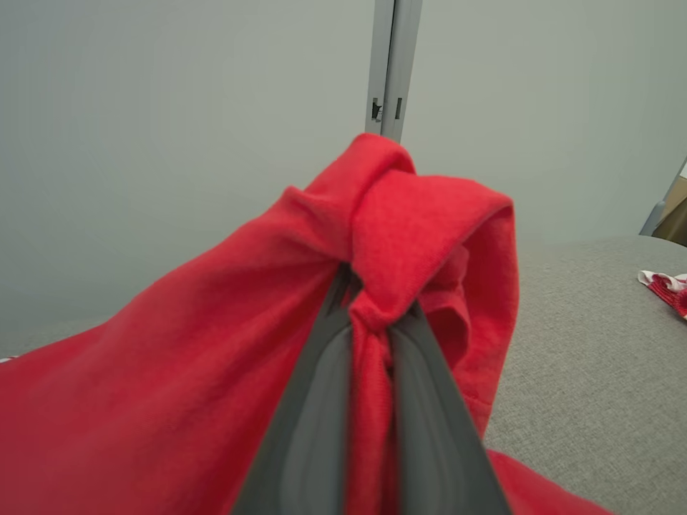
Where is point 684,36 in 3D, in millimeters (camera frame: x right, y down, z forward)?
(661, -430, 593)

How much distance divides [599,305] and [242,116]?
0.466 m

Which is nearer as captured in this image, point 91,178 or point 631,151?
point 91,178

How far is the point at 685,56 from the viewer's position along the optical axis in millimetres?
622

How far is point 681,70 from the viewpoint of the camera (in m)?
0.637

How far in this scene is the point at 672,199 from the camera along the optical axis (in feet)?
2.946

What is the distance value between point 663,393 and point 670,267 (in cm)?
24.4

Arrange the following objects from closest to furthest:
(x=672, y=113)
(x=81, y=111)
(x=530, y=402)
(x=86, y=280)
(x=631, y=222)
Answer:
(x=530, y=402)
(x=81, y=111)
(x=86, y=280)
(x=672, y=113)
(x=631, y=222)

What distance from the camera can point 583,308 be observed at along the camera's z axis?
12.42 inches

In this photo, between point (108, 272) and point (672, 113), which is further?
point (672, 113)

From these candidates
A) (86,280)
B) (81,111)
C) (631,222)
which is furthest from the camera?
(631,222)

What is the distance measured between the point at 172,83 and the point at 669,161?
1.051 meters

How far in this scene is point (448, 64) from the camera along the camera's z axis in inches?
20.40

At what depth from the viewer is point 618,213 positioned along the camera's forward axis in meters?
0.817

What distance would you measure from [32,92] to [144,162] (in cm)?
12.2

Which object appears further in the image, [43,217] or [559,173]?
[559,173]

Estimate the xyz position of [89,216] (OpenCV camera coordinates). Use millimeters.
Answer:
(-313, -51, 432)

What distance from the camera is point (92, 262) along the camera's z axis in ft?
1.523

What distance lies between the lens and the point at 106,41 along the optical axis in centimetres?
35.1

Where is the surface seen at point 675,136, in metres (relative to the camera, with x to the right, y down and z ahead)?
(0.766, -0.280, 0.730)

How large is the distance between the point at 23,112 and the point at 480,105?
2.015 feet

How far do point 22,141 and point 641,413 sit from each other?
1.982 ft

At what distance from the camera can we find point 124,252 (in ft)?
1.568
